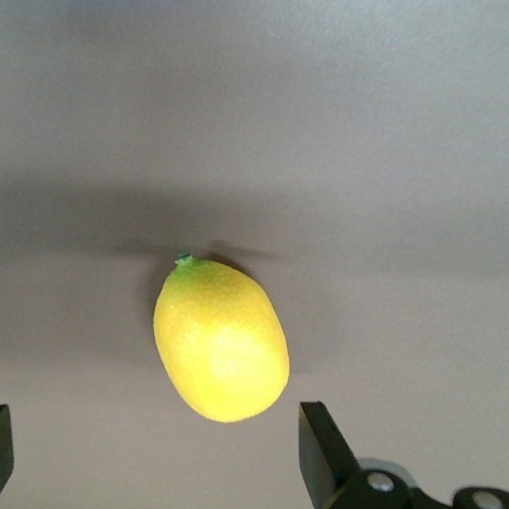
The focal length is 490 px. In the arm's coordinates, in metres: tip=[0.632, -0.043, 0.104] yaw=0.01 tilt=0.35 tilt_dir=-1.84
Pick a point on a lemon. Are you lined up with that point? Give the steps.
Lemon: at (220, 342)
Going straight down, the gripper lands at: (178, 297)
Error right in the image ≈ 0.020 m
Error up in the image ≈ -0.013 m
Image right, in the arm's axes = (cos(yaw), sin(yaw)) = (cos(0.01), sin(0.01)) = (1.000, 0.010)
Image up, in the arm's axes = (-sin(yaw), cos(yaw)) = (-0.010, 1.000)
Move = error right * image right + error up * image up = 0.020 * (1.000, 0.010) + (-0.013) * (-0.010, 1.000) = (0.020, -0.013) m
Target = tip + move = (0.632, -0.043) + (0.020, -0.013) = (0.652, -0.056) m
Distance to move = sqrt(0.020^2 + (-0.013)^2) = 0.024 m
Lined up (within 0.02 m)? 0.024 >= 0.02, so no
